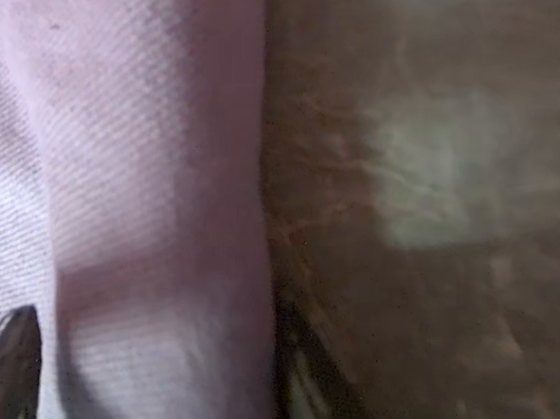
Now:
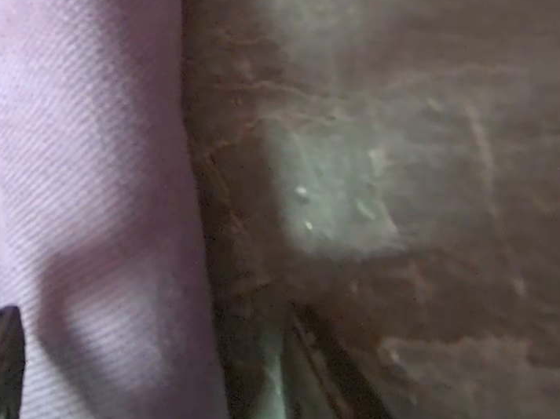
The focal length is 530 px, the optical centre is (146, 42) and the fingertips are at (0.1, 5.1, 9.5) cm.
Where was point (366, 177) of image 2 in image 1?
[484, 287]
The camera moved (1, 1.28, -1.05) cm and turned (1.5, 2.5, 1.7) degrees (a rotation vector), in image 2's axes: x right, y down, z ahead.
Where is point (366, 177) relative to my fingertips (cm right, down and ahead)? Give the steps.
Same point in image 1: (484, 287)
Lens distortion: small
Corrected for the turn = (484, 287) rotated by (-1.5, -2.5, -1.7) degrees = (463, 288)
Parallax in y = 288 − 177 = 111 px
Pixels from centre = 288 − 42 = 246 px
Depth = (focal length × move down − pixels from centre × move ahead) ÷ parallax = (530 × 1.28 − 246 × (-1.05)) ÷ 111 = (678.4 − (-258.3)) ÷ 111 = 936.7 ÷ 111 = 8.4 cm
Right of the camera = (x − centre x) × depth ÷ focal length = (366 − 146) × 8.4 ÷ 530 = 3.5 cm
Down from the camera = (y − centre y) × depth ÷ focal length = (177 − 42) × 8.4 ÷ 530 = 2.1 cm
From the fingertips = (right, down, depth) − fingertips = (3.5, 2.1, 8.4) − (0.1, 5.1, 9.5) = (3.4, -3.0, -1.1) cm
Would the fingertips close on that exact spot? no
